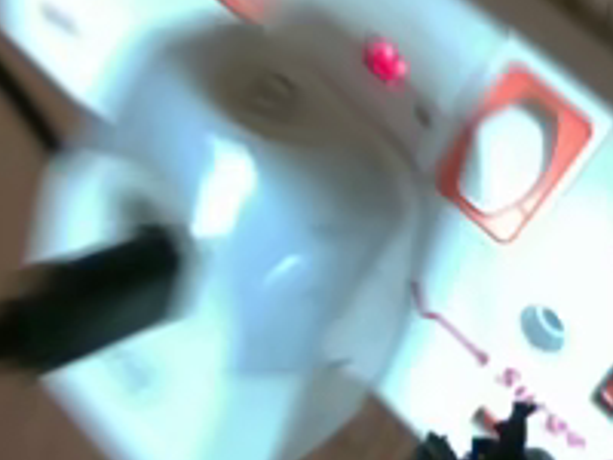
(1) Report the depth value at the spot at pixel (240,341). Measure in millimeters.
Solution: About 130 mm from the camera.
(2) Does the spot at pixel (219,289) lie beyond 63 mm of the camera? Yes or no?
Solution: Yes.
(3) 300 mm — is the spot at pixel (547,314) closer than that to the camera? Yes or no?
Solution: Yes.
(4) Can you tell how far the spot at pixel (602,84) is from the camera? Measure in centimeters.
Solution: Its depth is about 13.1 cm.
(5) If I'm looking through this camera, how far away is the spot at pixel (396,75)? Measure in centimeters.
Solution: 14.1 cm, roughly.
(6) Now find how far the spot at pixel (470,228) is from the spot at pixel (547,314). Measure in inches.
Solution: Around 0.6 in.
